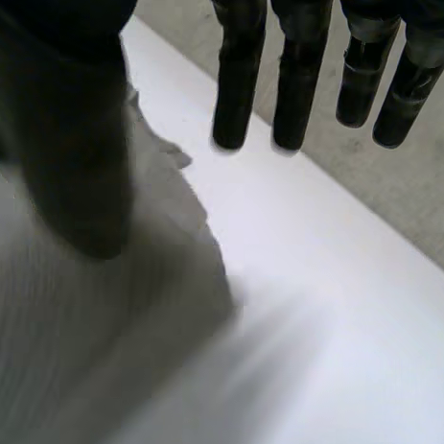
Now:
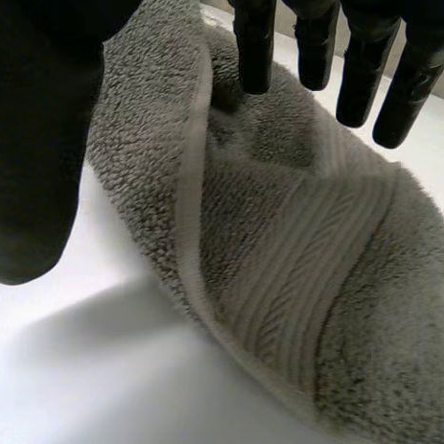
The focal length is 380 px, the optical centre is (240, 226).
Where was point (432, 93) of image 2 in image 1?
[267, 122]
